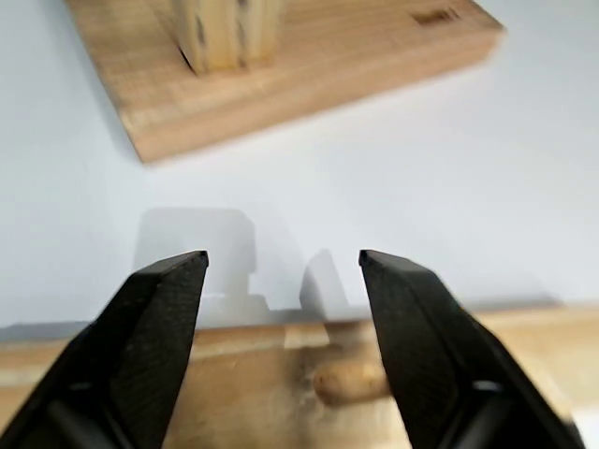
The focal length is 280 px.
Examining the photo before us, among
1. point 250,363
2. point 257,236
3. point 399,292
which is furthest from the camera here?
point 257,236

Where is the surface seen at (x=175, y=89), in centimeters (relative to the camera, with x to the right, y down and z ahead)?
(-5.8, -7.4, 13.9)

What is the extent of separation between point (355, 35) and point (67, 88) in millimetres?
169

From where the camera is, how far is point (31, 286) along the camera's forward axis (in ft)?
0.37

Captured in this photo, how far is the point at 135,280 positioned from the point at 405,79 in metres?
0.20

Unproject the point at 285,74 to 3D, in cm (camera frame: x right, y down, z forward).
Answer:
(-0.5, -8.9, 15.3)

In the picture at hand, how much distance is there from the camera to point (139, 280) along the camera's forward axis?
0.07 m

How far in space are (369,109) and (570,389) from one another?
0.558ft

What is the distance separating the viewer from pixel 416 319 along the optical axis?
0.07 meters

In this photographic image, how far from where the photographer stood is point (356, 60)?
0.17m

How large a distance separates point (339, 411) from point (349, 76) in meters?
0.17

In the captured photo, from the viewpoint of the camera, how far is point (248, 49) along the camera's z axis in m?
0.14

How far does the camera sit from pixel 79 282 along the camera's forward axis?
116 millimetres

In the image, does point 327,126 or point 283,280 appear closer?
point 283,280

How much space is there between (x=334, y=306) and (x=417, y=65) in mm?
167

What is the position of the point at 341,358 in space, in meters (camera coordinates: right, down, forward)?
(0.017, 0.043, 0.103)

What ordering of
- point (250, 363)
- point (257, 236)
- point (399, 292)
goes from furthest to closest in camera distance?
point (257, 236) → point (250, 363) → point (399, 292)

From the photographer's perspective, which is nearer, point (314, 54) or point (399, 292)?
point (399, 292)

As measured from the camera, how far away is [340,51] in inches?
6.57

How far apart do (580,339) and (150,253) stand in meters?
0.19

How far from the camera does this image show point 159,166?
0.14 metres

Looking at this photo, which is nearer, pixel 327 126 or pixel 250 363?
pixel 250 363

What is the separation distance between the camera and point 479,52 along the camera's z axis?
0.670 feet
